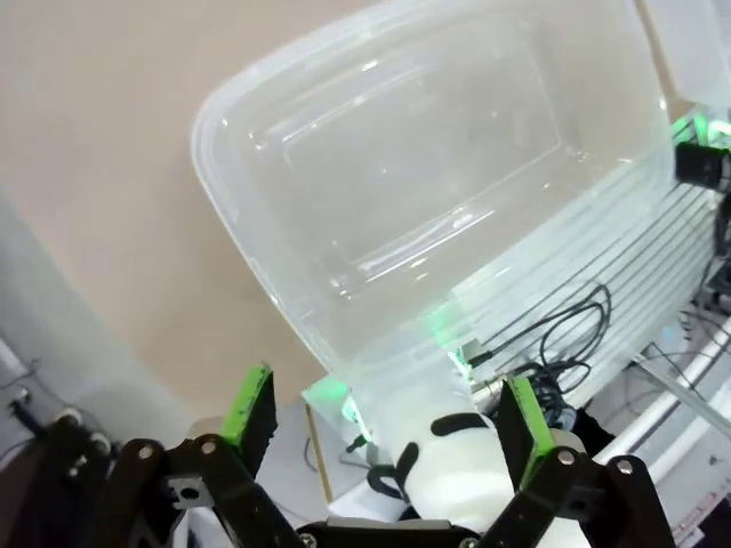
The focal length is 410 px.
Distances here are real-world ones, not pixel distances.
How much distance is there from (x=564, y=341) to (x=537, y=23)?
50.0cm

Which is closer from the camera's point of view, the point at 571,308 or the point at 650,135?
the point at 650,135

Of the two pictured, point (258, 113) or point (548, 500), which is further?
point (258, 113)

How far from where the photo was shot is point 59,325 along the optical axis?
3.543ft

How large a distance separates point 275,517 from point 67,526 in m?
1.308

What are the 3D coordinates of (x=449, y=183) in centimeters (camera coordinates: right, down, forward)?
(7.1, -8.2, 34.0)

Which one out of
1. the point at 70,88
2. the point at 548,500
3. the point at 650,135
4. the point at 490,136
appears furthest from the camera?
the point at 650,135

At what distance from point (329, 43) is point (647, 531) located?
33.2 cm

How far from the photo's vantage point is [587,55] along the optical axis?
1.085 ft

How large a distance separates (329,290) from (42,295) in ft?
3.953

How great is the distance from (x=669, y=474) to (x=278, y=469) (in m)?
1.348

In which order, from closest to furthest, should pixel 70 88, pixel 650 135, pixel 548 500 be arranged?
1. pixel 548 500
2. pixel 70 88
3. pixel 650 135

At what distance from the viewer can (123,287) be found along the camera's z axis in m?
0.301

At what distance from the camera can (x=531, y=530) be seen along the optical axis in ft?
0.228

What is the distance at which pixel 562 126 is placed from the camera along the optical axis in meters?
0.349

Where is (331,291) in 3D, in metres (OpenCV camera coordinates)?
(-0.028, 0.010, 0.347)

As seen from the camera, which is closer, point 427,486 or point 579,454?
point 579,454

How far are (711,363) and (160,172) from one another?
39.65 inches

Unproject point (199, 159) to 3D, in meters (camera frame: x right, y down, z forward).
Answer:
(-0.125, -0.091, 0.285)

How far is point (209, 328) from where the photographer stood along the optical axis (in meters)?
0.331

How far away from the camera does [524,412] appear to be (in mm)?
114

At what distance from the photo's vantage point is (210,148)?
0.285m

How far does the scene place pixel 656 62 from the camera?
0.352 m
